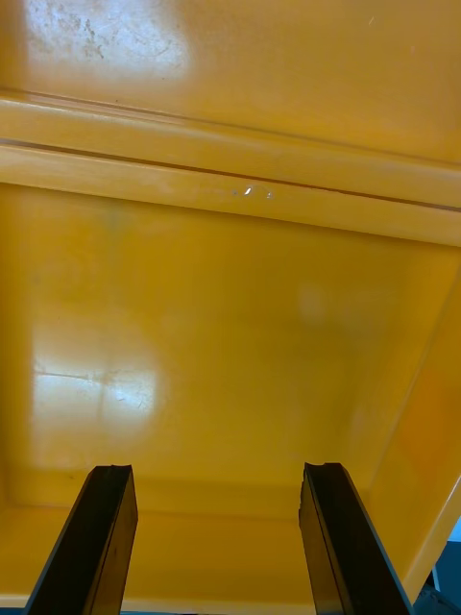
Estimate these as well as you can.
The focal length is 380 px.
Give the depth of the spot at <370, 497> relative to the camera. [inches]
12.6in, roughly.

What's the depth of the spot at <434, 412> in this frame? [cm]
Its depth is about 25.5cm.

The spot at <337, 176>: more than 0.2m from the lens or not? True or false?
False.

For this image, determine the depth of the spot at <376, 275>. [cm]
I'd say 24.4cm.

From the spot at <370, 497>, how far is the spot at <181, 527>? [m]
Just about 0.162m.

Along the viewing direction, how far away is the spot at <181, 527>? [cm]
The camera is 31.2cm from the spot at <181, 527>.

